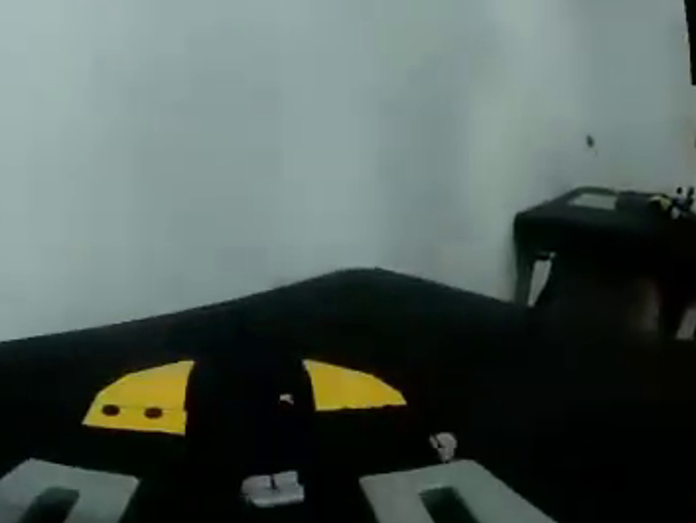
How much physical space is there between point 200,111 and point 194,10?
0.346ft

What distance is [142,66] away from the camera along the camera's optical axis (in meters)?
0.316

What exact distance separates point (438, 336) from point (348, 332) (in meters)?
0.088

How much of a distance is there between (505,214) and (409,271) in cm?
43.5

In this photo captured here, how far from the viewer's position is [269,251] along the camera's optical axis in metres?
0.482

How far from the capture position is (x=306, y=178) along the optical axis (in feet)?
1.638

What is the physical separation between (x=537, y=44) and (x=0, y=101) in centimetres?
126.8

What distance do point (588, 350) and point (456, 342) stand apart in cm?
13.9

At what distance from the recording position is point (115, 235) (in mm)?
339

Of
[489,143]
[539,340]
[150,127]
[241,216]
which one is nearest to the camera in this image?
[150,127]

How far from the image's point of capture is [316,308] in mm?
451

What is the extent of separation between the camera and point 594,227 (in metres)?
1.006

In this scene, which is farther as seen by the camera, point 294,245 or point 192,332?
point 294,245

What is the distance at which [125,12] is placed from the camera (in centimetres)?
28.7

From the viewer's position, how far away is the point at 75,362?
0.916 ft

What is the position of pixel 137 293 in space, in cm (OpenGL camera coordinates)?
(-20.1, -3.7, -36.9)

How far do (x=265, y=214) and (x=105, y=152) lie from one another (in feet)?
0.645

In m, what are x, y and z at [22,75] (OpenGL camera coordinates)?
(-0.260, 0.142, -0.236)

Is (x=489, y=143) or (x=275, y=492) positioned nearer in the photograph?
(x=275, y=492)

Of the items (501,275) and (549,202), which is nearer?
(501,275)

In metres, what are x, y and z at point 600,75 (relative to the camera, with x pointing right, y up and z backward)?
(1.324, 0.813, -1.670)

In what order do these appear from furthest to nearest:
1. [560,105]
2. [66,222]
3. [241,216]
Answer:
[560,105], [241,216], [66,222]

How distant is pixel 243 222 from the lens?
44.6 cm
